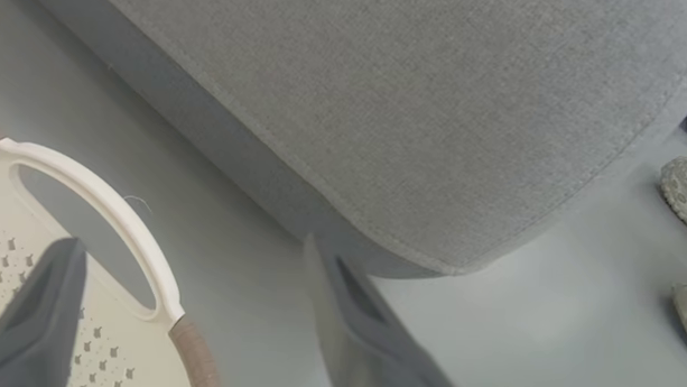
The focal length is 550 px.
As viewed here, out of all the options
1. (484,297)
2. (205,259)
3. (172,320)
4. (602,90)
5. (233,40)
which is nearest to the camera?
(172,320)

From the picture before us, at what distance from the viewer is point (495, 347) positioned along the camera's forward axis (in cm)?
59.8

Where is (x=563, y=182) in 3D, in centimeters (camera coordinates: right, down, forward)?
(12.4, -0.6, 35.1)

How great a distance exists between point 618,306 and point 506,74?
22.24 inches

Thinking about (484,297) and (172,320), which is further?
(484,297)

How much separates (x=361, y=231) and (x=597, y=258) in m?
0.556

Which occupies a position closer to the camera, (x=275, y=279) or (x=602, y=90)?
(x=602, y=90)

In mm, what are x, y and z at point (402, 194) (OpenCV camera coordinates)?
(37, 1, 365)

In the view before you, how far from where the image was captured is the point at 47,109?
43.3 cm

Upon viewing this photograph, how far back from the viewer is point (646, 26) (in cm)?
30.9

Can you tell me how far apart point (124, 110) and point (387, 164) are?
265mm

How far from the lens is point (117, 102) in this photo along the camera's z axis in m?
0.484

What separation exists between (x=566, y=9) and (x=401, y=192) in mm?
132

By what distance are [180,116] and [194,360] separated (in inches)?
10.15

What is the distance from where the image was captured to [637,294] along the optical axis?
0.827 meters

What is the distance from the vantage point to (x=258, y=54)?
35.9 centimetres

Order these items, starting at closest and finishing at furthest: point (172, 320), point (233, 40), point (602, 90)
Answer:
point (172, 320) < point (602, 90) < point (233, 40)

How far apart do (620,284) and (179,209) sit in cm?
62.6

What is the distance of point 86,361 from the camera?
24.3cm

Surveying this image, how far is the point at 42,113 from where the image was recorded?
0.426m

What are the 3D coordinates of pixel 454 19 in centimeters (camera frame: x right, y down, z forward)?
(5.8, -9.2, 31.3)

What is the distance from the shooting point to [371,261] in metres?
0.413

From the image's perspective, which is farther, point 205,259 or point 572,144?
point 205,259
